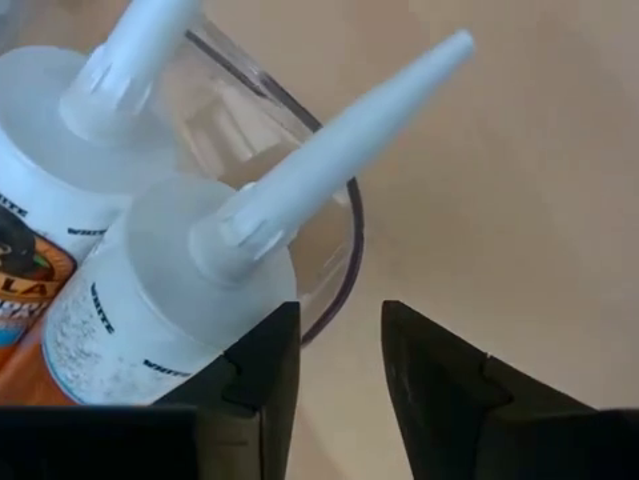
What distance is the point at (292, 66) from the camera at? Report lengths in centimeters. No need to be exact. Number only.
21
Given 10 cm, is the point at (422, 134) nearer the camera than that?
Nope.
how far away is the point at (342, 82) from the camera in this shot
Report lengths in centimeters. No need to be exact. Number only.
20
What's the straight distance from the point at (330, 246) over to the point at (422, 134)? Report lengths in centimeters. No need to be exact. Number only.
7
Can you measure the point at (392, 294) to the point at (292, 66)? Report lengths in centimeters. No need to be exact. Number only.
12
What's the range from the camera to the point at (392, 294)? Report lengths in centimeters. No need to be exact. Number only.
21
